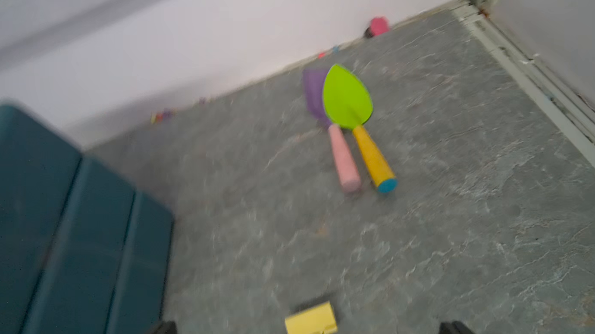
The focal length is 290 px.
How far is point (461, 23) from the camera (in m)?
0.485
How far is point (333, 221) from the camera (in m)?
0.362
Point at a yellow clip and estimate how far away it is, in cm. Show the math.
Location: (309, 325)
Opposite edges: (288, 333), (334, 316)
Size in pixels = sqrt((334 - 288)^2 + (333 - 316)^2) = 49 px
True size ≈ 5.0 cm
Depth = focal length * true size / size in pixels = 290 * 5.0 / 49 = 29.6 cm
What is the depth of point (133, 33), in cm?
45.1
